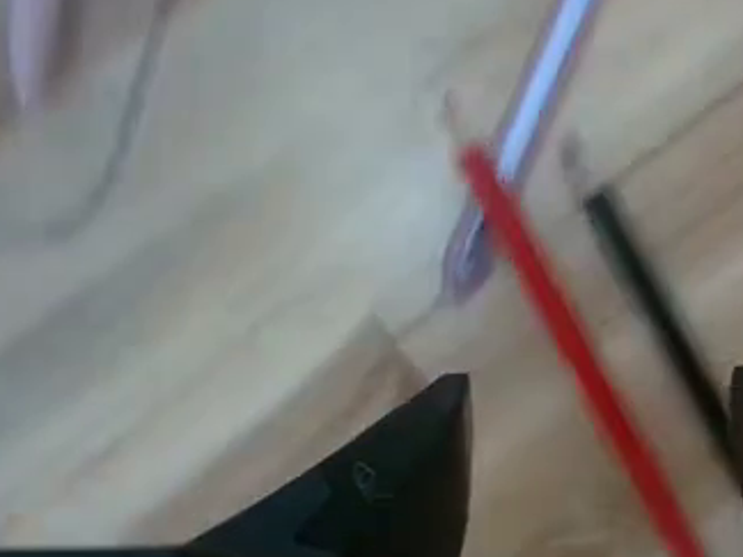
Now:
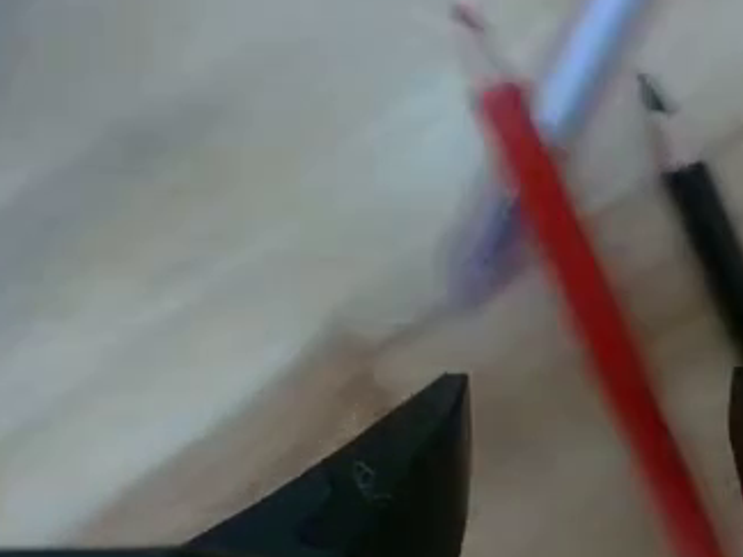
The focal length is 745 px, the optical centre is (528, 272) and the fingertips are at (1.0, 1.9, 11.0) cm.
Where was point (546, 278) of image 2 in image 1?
[510, 276]
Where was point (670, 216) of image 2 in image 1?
[590, 227]
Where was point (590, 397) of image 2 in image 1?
[548, 358]
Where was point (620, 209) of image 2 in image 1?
[556, 225]
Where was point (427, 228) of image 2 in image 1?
[426, 248]
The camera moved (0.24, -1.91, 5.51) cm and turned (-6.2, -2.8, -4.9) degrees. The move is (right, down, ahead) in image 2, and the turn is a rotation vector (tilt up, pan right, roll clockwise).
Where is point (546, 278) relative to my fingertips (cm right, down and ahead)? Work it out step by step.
Match in image 1: (510, 276)
Lens distortion: small
With the camera's turn undone = (510, 276) rotated by (6.2, 2.8, 4.9) degrees = (550, 195)
Parallax in y = 195 - 278 = -83 px
Pixels from centre = 195 - 272 = -77 px
Depth = (focal length × move down - pixels from centre × move ahead) / parallax = (745 × (-1.91) - (-77) × 5.51) / (-83) = (-1422.95 - (-424.27)) / (-83) = -998.68 / (-83) = 12.0 cm
Right of the camera = (x - centre x) × depth / focal length = (546 - 528) × 12.0 / 745 = 0.3 cm
Down from the camera = (y - centre y) × depth / focal length = (278 - 272) × 12.0 / 745 = 0.1 cm
Offset = (right, down, depth) - fingertips = (0.3, 0.1, 12.0) - (1.0, 1.9, 11.0) = (-0.7, -1.8, 1.0) cm
Between the fingers? no
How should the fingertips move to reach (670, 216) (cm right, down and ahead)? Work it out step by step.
Match in image 1: (590, 227)
Lens distortion: small
With the camera's turn undone = (590, 227) rotated by (6.2, 2.8, 4.9) degrees = (635, 152)
Parallax in y = 152 - 216 = -64 px
Pixels from centre = 152 - 272 = -120 px
Depth = (focal length × move down - pixels from centre × move ahead) / parallax = (745 × (-1.91) - (-120) × 5.51) / (-64) = (-1422.95 - (-661.2)) / (-64) = -761.75 / (-64) = 11.9 cm
Right of the camera = (x - centre x) × depth / focal length = (670 - 528) × 11.9 / 745 = 2.3 cm
Down from the camera = (y - centre y) × depth / focal length = (216 - 272) × 11.9 / 745 = -0.9 cm
Offset = (right, down, depth) - fingertips = (2.3, -0.9, 11.9) - (1.0, 1.9, 11.0) = (1.3, -2.8, 0.9) cm
Between the fingers? no
